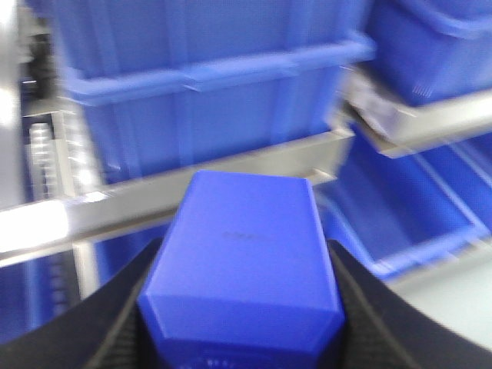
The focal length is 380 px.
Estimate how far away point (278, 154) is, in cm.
59.8
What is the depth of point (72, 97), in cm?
40.5
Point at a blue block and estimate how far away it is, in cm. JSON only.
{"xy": [247, 223], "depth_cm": 10.7}
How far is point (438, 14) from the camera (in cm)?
54.3
